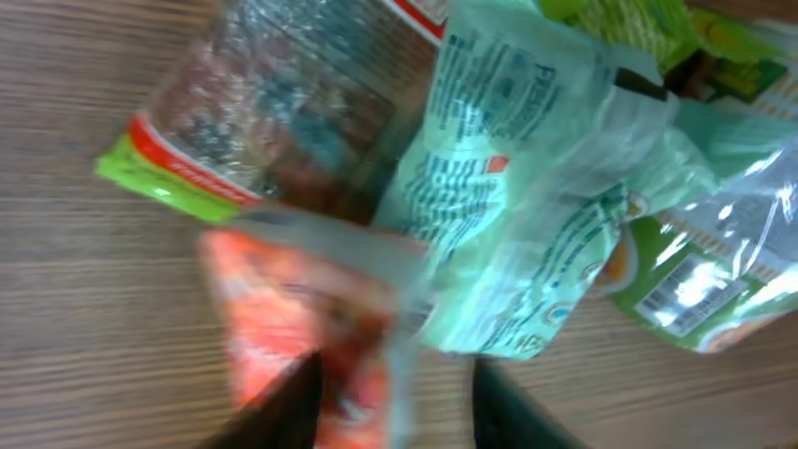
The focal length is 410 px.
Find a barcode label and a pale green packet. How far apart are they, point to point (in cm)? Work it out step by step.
Barcode label: at (700, 287), depth ≈ 14.9 cm
Pale green packet: at (539, 205), depth ≈ 10.4 cm
Offset in the image plane ≈ 8.1 cm
Depth offset = 14.9 - 10.4 = 4.5 cm
Straight-line distance = sqrt(offset in the image plane^2 + depth offset^2) = sqrt(8.1^2 + 4.5^2) = 9.3 cm
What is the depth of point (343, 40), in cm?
10.5
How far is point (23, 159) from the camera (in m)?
0.125
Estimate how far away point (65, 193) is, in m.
0.133
